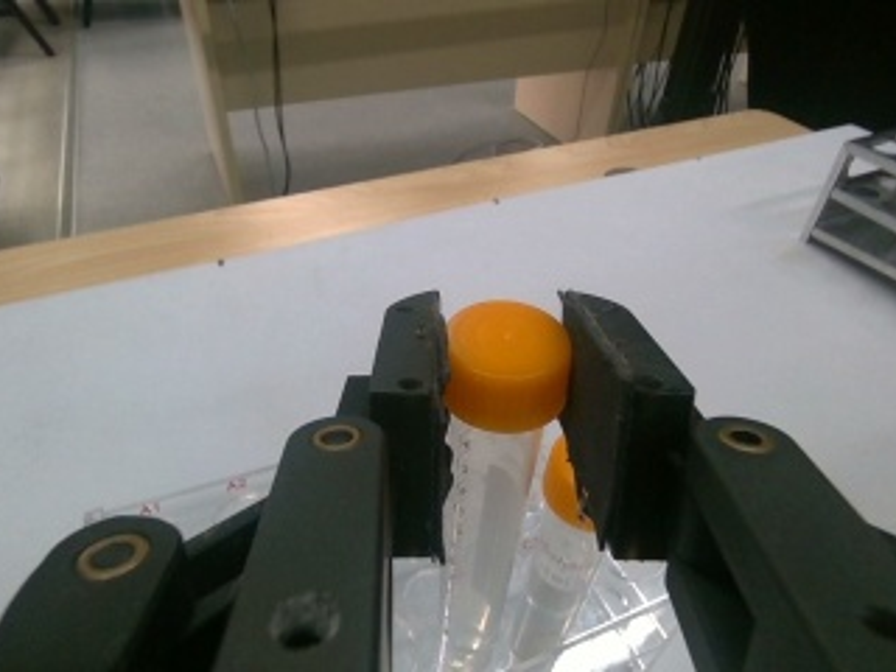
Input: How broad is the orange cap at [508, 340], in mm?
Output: 18 mm
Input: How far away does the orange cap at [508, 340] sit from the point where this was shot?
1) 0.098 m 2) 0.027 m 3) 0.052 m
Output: 1
